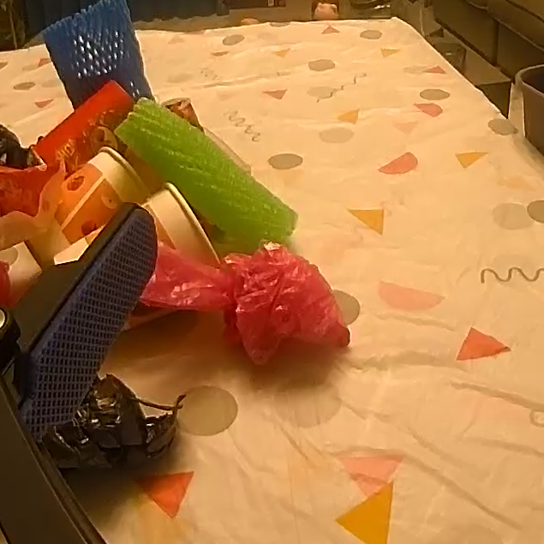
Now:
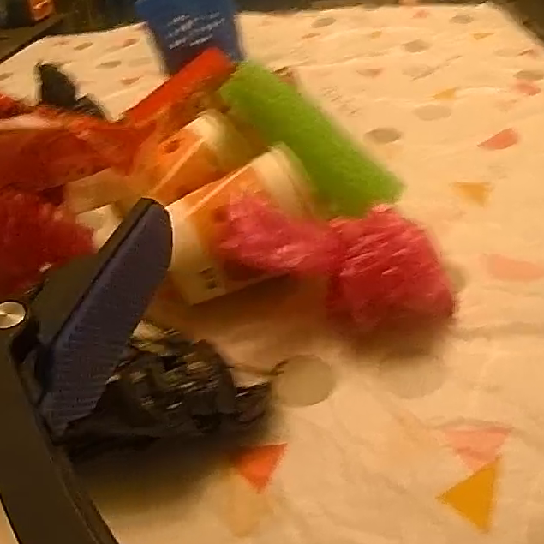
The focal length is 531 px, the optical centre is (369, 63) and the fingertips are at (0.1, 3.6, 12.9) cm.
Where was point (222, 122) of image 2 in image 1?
[120, 161]
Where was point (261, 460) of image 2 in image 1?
[171, 487]
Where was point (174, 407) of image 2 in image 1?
[84, 442]
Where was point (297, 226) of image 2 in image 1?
[193, 264]
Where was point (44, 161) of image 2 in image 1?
out of view
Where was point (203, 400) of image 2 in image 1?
[110, 434]
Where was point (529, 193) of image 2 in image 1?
[426, 218]
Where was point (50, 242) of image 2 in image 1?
out of view
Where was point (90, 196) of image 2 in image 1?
[1, 236]
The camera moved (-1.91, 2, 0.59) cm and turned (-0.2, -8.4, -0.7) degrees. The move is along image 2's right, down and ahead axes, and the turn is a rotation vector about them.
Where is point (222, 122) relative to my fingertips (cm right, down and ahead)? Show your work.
Match in image 1: (120, 161)
Lens distortion: too large to triangulate
Estimated depth ~ 32.1 cm
Right of the camera ~ -9.2 cm
Down from the camera ~ 3.7 cm
From the fingertips = (right, down, depth) - fingertips = (-9.2, 3.7, 32.1) - (0.1, 3.6, 12.9) = (-9.3, 0.1, 19.2) cm
If I closed now, would that point be between the fingertips? no
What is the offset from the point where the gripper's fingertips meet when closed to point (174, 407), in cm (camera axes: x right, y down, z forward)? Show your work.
Match in image 1: (84, 442)
Lens distortion: too large to triangulate
Estimated depth ~ 15.4 cm
Right of the camera ~ -7.1 cm
Down from the camera ~ 12.5 cm
From the fingertips = (right, down, depth) - fingertips = (-7.1, 12.5, 15.4) - (0.1, 3.6, 12.9) = (-7.2, 8.9, 2.5) cm
If I closed now, would that point be between the fingertips? no
